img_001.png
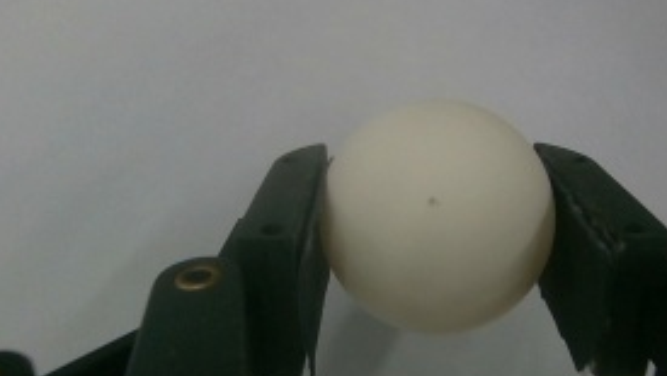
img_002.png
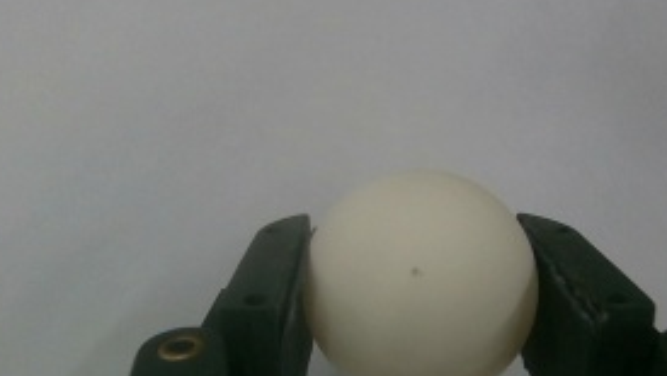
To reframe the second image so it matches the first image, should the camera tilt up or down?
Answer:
down
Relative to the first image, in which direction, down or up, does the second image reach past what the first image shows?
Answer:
up
